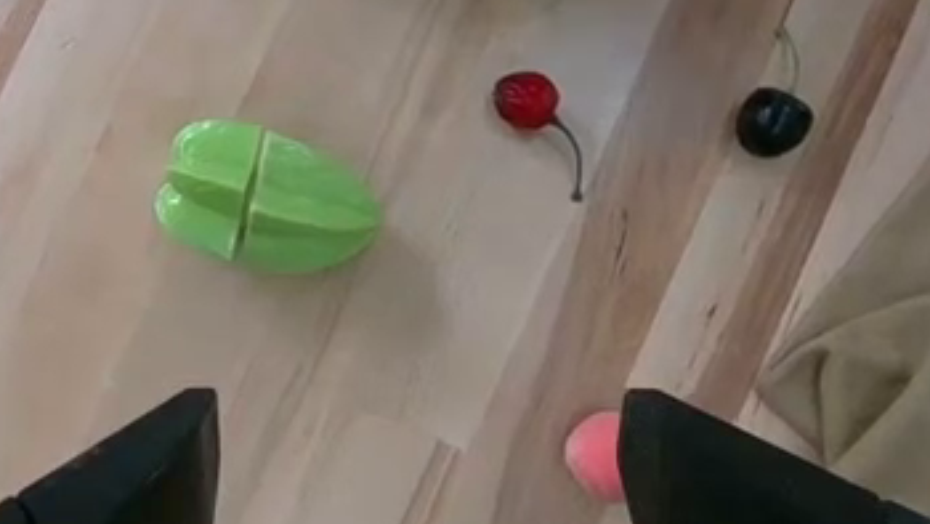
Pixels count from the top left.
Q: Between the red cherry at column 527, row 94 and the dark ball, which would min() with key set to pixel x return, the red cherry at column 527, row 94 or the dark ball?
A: the red cherry
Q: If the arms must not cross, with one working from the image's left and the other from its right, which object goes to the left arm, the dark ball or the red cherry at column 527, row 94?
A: the red cherry
